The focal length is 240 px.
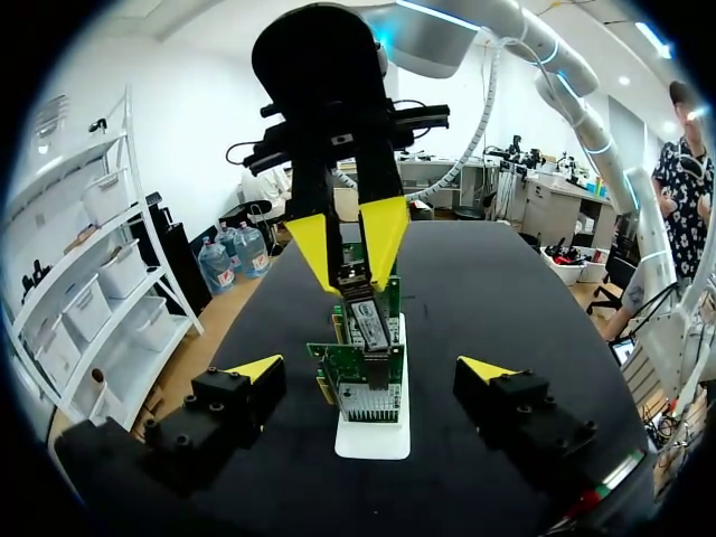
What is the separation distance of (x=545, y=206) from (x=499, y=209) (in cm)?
87.1

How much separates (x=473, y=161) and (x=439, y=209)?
79.5 cm

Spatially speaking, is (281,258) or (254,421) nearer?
(254,421)

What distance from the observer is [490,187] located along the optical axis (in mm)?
2263

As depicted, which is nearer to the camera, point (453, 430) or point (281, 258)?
point (453, 430)

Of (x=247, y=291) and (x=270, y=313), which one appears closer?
(x=270, y=313)

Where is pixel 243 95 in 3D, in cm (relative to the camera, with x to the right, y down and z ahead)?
(-162.0, -229.7, 205.7)

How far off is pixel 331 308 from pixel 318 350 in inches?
10.24

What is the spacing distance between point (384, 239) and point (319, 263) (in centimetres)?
3.5

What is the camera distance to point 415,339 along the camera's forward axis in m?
0.335

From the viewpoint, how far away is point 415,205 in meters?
2.349

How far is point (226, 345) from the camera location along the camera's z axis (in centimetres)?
33.6

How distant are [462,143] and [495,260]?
2.658 m

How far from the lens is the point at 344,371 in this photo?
6.44 inches

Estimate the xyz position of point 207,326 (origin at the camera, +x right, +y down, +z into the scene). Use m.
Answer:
(-1.179, 0.383, 1.397)

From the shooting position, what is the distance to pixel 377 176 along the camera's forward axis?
12.2 cm

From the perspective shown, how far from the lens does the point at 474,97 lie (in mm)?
2089

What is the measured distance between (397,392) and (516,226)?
2524mm

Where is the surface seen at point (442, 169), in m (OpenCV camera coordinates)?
(0.882, -1.250, 2.536)

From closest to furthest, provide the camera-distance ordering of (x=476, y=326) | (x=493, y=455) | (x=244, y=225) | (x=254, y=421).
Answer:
(x=254, y=421) → (x=493, y=455) → (x=476, y=326) → (x=244, y=225)

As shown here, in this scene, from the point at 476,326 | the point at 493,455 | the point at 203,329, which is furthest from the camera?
the point at 203,329

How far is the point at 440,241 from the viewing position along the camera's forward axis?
59.8 centimetres

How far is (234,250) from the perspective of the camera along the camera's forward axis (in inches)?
72.09
